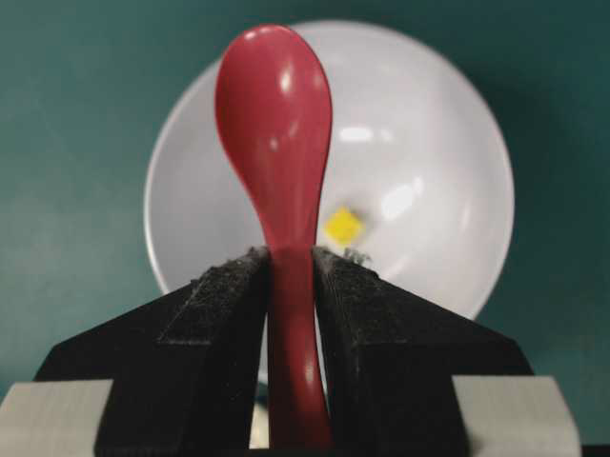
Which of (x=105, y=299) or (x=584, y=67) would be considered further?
(x=105, y=299)

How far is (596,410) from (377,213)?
0.439ft

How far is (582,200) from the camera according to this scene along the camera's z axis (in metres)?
0.288

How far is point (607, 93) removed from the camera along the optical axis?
0.944ft

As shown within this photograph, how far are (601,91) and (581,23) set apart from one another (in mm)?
34

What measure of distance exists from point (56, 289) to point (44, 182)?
0.205ft

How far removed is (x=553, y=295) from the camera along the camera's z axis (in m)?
0.289

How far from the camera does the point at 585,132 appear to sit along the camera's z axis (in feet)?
0.948

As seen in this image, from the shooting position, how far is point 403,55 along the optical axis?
0.257 m

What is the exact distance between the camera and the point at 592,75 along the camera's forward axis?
0.290 m

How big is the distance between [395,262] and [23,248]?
0.215 metres

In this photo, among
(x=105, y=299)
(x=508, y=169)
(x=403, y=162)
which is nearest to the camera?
(x=508, y=169)

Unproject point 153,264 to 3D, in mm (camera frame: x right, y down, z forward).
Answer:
(-63, 11, 265)

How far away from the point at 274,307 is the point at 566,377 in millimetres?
187

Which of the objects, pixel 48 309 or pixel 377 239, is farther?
pixel 48 309

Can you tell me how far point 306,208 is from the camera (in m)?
0.168

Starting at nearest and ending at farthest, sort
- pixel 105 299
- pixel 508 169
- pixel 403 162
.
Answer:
pixel 508 169 < pixel 403 162 < pixel 105 299

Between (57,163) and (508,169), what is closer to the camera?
(508,169)

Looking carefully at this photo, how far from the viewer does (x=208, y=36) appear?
0.337 metres

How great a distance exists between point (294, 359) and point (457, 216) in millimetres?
137

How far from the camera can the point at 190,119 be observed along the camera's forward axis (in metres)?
0.272

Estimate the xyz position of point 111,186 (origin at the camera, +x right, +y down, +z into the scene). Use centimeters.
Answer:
(-10.6, -2.9, 34.6)

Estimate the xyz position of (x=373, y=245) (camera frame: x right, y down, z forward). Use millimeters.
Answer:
(34, 4, 295)
